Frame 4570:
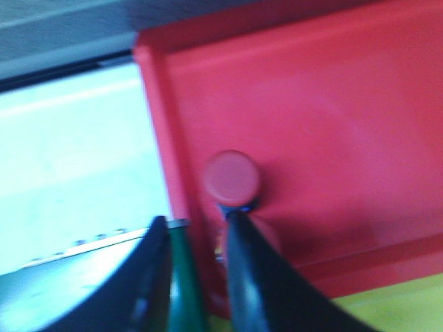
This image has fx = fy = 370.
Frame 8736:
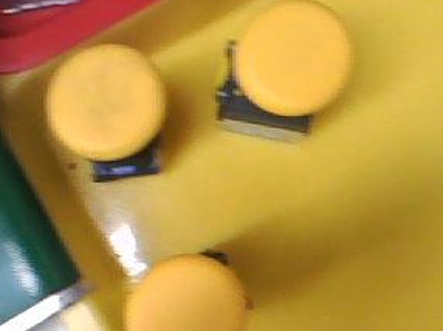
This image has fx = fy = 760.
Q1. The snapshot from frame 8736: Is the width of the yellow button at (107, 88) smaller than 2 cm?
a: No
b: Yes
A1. a

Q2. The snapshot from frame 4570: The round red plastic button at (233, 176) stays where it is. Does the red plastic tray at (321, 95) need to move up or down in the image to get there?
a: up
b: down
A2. b

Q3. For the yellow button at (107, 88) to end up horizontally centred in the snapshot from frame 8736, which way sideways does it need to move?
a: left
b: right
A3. b

